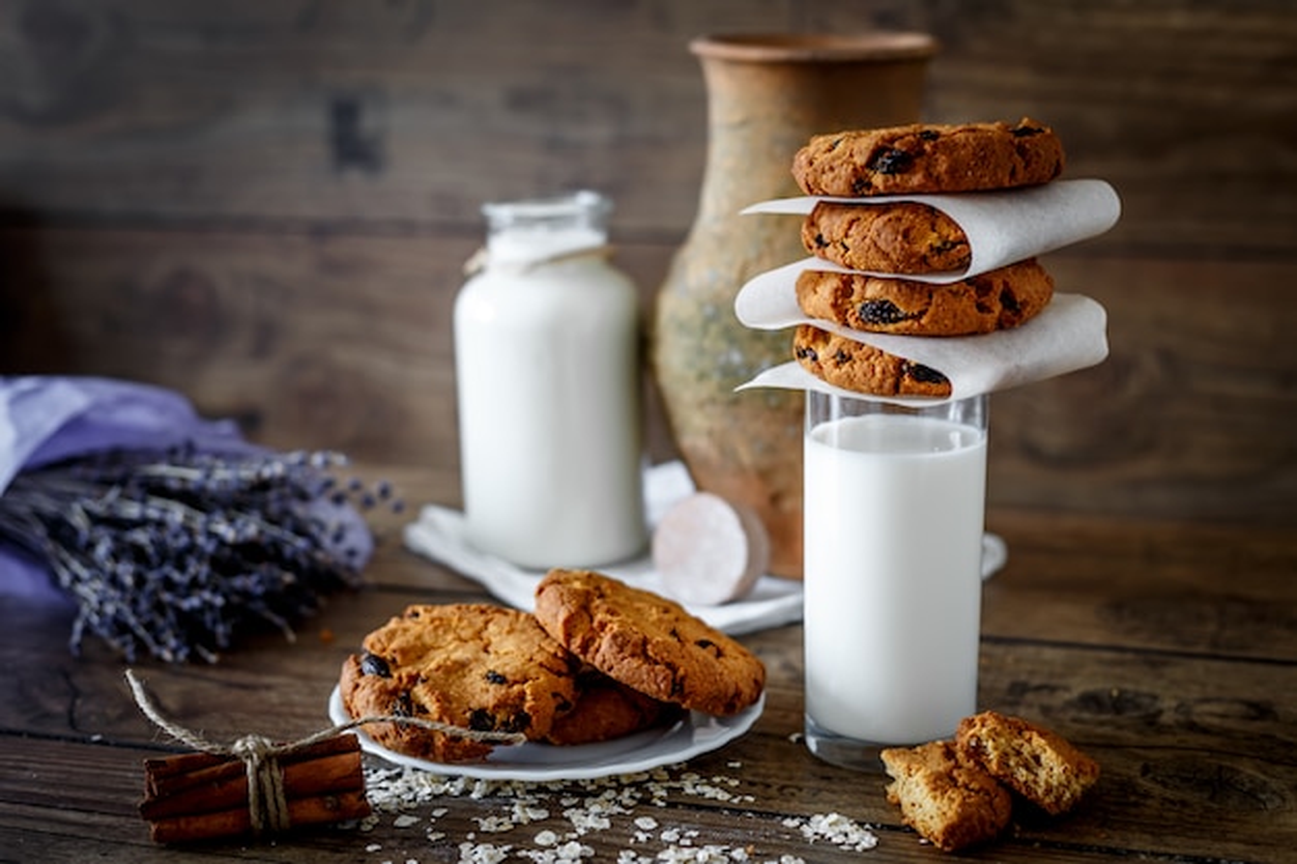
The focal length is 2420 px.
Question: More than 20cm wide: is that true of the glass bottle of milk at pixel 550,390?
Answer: no

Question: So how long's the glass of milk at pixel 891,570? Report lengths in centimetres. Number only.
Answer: 13.4

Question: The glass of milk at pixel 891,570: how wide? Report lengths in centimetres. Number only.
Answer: 6.3

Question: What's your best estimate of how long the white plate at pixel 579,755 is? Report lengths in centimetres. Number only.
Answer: 15.7

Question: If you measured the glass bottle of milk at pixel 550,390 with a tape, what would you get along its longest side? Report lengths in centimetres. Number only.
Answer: 16.8

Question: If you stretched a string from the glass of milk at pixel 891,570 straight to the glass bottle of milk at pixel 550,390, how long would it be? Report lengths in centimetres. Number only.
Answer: 26.4

